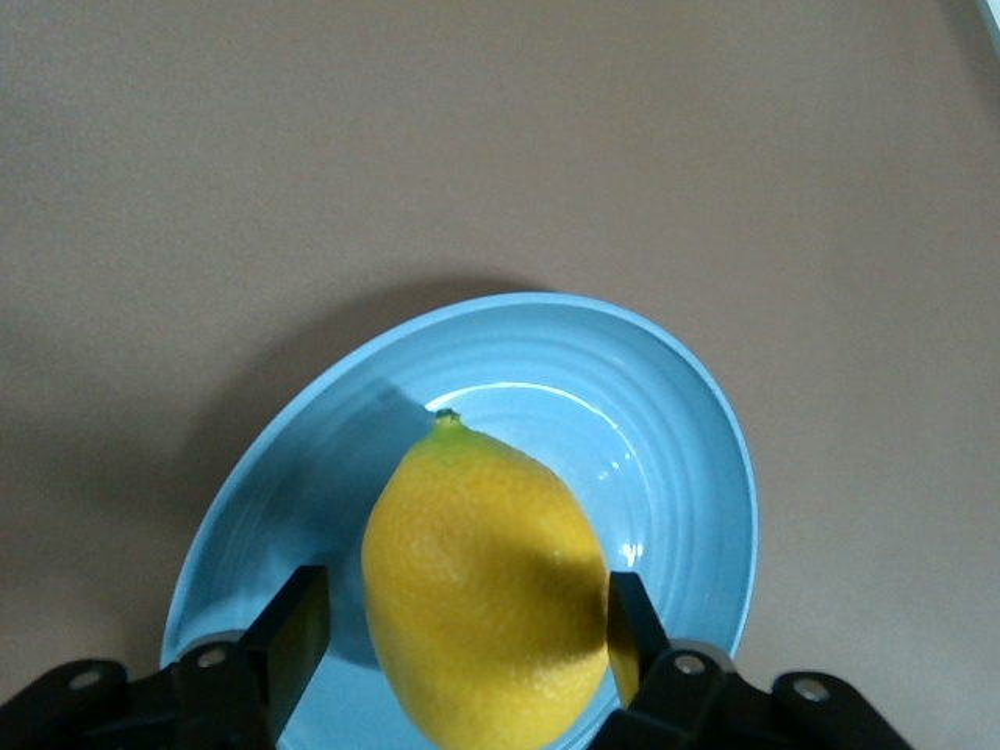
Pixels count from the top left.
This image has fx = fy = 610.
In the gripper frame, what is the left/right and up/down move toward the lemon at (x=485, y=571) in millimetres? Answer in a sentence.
Depth aside, aligning with the lemon at (x=485, y=571) needs a move of 6 millimeters to the right and 20 millimeters up.
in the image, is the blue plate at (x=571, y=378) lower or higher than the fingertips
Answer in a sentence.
In the image, the blue plate at (x=571, y=378) appears higher than the fingertips.
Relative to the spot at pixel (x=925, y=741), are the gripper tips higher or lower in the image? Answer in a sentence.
In the image, the gripper tips appear higher than the spot at pixel (x=925, y=741).
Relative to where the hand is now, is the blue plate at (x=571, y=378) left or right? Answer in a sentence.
Compared with the jaws, the blue plate at (x=571, y=378) is off to the right.
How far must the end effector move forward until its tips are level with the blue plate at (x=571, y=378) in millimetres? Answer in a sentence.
The forward distance from the fingertips along the gripper's pointing direction to the blue plate at (x=571, y=378) is 39 millimeters.
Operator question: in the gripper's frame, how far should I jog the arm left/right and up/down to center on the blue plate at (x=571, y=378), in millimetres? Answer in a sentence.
The gripper should go 32 millimeters to the right and 60 millimeters up.
